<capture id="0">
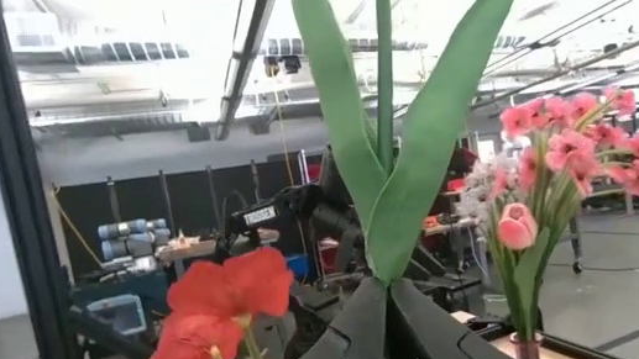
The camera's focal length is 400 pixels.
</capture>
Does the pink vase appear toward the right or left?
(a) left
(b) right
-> b
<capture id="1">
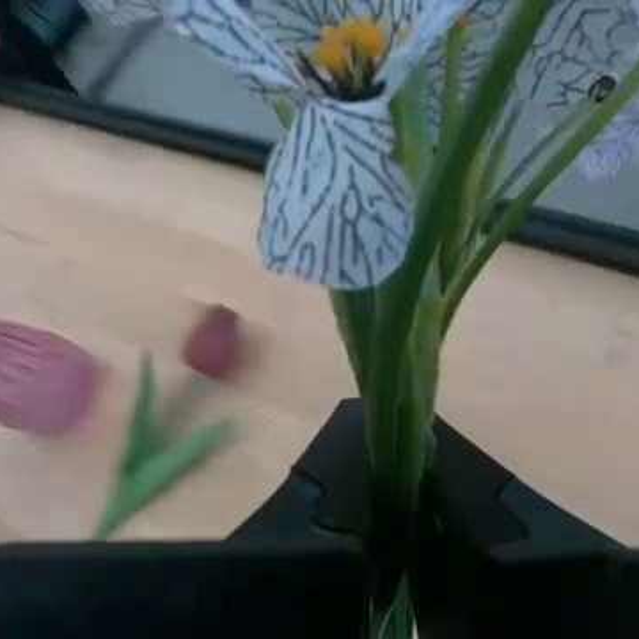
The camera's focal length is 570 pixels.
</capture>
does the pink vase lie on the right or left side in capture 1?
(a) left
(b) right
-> a
